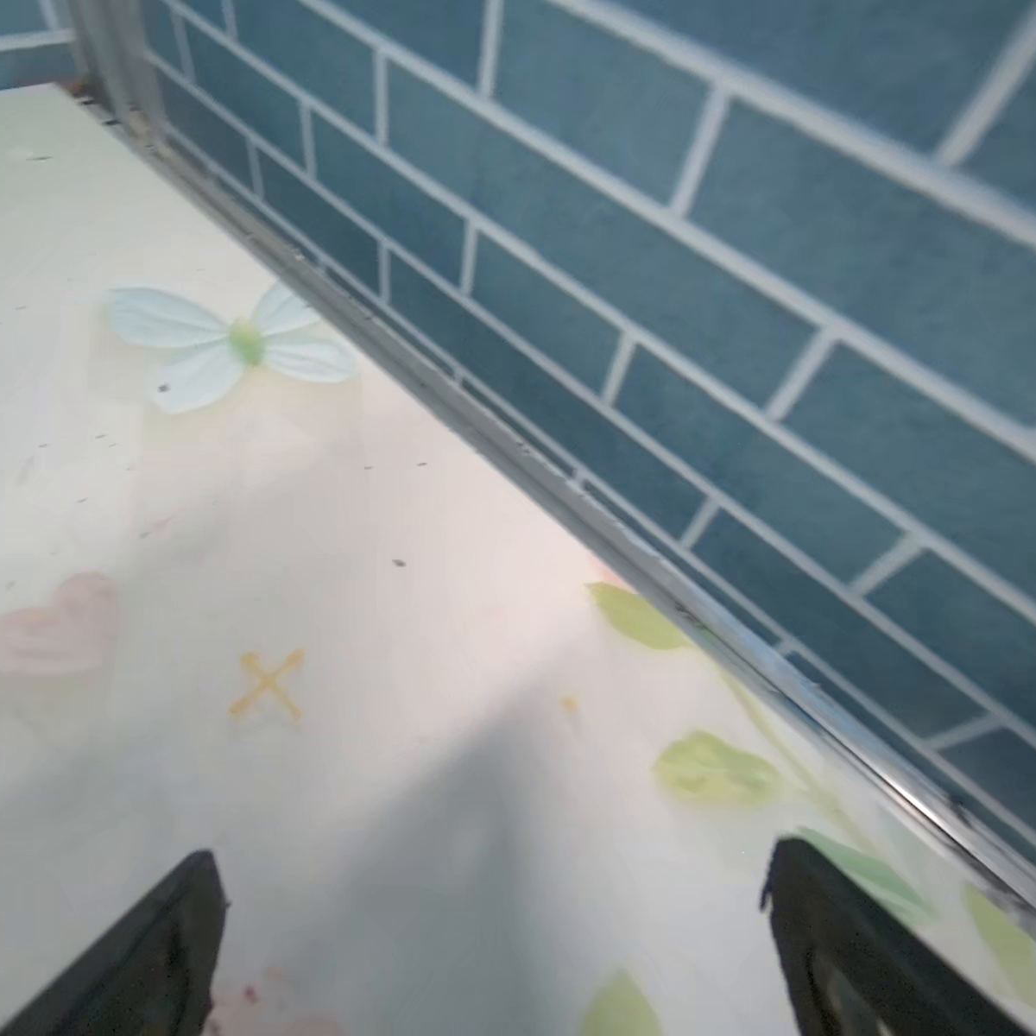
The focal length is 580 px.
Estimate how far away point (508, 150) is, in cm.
23.7
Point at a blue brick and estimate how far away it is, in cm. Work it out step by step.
Location: (622, 256)
Edges: (559, 267), (605, 196)
Size in the image = sqrt((605 - 559)**2 + (267 - 196)**2) = 85 px
Physical size ~ 3.2 cm
Depth = focal length * physical size / size in the image = 580 * 3.2 / 85 = 21.8 cm
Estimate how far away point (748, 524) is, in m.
0.250
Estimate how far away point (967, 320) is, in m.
0.163
